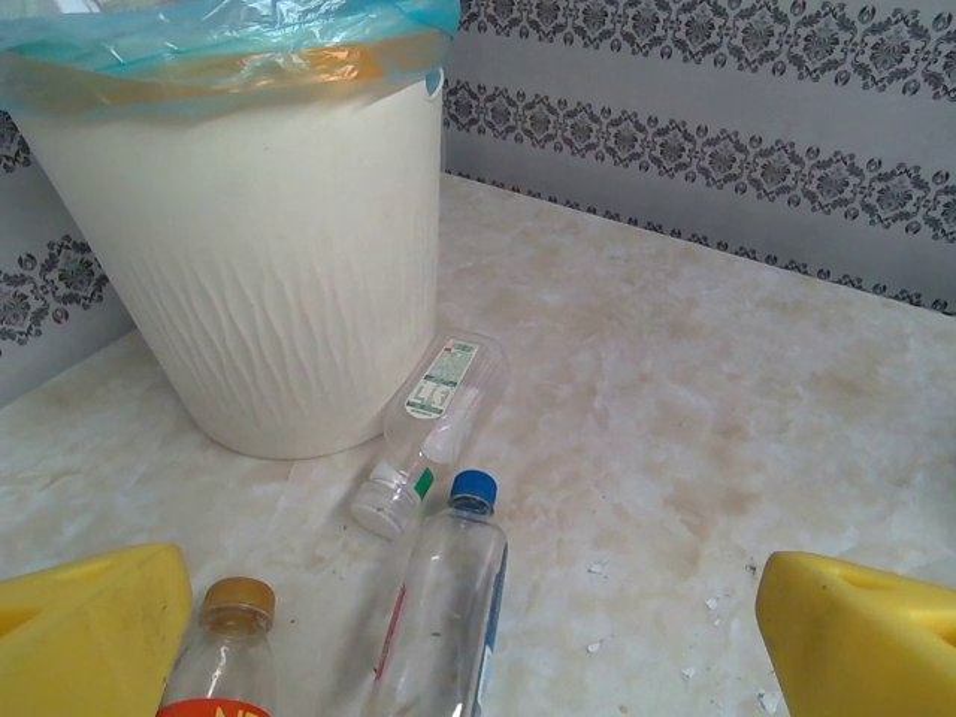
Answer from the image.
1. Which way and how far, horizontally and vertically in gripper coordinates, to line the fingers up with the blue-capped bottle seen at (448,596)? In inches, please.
It's 0.6 inches left and 8.6 inches down in the gripper's frame.
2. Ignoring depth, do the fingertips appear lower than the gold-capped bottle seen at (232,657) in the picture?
No.
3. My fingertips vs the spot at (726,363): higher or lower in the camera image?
In the camera image, the fingertips appear lower than the spot at (726,363).
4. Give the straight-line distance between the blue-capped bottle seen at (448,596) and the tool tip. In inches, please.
It measures 11.6 inches.
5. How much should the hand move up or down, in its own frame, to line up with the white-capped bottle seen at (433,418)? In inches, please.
Go 5.6 inches down.
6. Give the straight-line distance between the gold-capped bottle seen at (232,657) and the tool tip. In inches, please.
It measures 12.3 inches.
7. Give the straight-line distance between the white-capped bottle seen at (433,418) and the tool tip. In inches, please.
It measures 12.5 inches.
